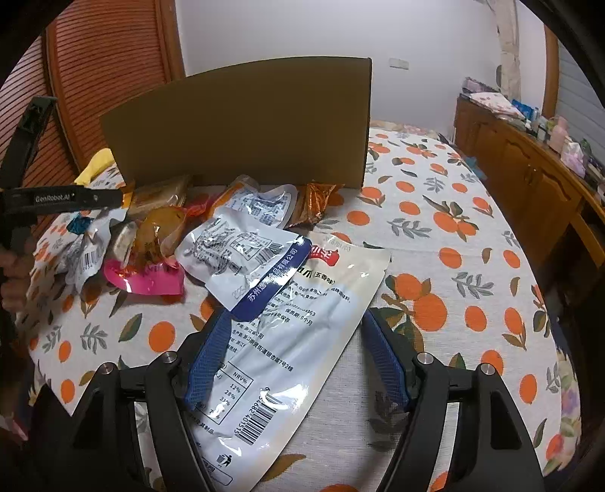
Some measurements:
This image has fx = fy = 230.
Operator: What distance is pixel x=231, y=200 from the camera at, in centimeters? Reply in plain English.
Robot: Pixel x=231, y=200 is at a depth of 19.0 centimeters.
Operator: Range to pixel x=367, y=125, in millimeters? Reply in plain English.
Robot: Along the camera's viewing axis, pixel x=367, y=125 is 165 millimeters out.
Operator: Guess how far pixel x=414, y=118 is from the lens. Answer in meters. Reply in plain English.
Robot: Along the camera's viewing axis, pixel x=414, y=118 is 1.692 meters out.
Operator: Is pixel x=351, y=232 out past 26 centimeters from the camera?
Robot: No
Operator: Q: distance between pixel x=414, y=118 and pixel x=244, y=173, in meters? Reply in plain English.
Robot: A straight line from pixel x=414, y=118 to pixel x=244, y=173 would be 2.189 meters long.
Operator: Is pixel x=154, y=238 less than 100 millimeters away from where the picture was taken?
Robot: No
